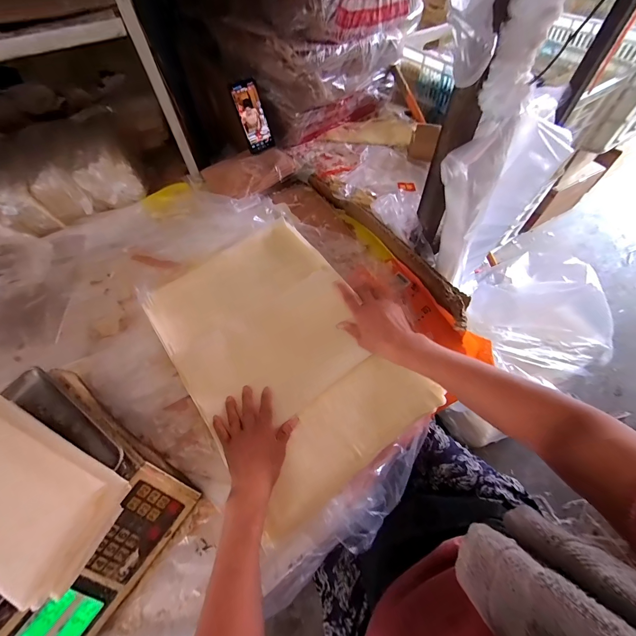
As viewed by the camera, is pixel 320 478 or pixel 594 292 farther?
pixel 594 292

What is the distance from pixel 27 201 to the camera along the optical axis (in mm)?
677

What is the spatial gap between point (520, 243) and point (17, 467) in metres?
1.755

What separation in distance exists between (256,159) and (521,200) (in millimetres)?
657

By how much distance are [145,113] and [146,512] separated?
108.6 centimetres

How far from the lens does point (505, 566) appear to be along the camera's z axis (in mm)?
214

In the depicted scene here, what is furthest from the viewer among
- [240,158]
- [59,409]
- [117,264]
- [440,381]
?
[240,158]

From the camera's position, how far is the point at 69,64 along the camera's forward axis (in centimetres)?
81.8

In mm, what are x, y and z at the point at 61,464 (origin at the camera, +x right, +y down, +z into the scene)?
(-288, 165, 331)

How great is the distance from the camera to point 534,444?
1.063 ft

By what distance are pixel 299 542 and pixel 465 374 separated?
1.103 ft

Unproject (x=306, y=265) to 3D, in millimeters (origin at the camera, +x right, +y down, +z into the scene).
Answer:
(-23, -107, 596)

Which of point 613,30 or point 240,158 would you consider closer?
point 613,30

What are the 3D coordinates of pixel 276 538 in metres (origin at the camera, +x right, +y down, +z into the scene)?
(-0.056, 0.295, 0.394)

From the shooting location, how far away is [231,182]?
76.3 centimetres

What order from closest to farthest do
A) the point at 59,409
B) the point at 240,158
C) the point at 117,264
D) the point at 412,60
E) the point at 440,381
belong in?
1. the point at 440,381
2. the point at 59,409
3. the point at 117,264
4. the point at 240,158
5. the point at 412,60

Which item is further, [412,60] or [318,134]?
[412,60]

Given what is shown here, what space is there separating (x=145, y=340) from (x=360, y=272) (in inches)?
17.92

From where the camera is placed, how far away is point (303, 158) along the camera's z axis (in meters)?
0.818

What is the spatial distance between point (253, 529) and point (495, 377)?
33.6 cm

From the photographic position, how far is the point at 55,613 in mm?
352

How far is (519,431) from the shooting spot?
13.17 inches

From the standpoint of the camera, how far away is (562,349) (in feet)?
2.755
